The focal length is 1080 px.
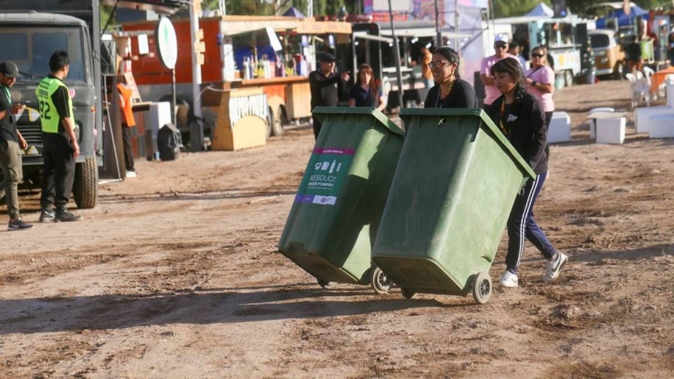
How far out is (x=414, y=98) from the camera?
26.6 meters

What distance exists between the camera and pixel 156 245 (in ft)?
32.9

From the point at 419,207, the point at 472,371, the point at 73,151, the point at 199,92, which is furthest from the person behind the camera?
the point at 199,92

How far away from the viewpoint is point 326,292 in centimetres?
746

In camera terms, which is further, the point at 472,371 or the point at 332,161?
the point at 332,161

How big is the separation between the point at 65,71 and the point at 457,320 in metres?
6.22

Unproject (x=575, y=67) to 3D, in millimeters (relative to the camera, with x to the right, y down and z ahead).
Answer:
(9117, -4671, 41031)

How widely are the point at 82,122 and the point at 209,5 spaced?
2565 cm

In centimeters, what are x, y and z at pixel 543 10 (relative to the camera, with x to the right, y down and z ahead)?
(846, -732, 4406)

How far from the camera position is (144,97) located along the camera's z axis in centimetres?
2153

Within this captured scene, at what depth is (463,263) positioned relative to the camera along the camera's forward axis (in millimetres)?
6484

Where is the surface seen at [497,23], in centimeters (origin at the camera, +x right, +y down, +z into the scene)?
(581, -598, 3884)

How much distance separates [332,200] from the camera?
22.2ft

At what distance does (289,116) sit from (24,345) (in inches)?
710

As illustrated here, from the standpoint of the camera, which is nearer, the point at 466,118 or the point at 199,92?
the point at 466,118

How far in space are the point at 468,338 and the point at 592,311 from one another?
37.6 inches

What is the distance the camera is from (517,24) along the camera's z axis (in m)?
39.5

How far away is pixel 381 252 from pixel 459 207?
541mm

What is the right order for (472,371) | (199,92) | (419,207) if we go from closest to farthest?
(472,371) < (419,207) < (199,92)

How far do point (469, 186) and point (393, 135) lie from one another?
2.49ft

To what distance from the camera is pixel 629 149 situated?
1638 cm

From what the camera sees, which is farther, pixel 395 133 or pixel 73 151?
pixel 73 151

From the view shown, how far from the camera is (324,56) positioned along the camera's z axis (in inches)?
463
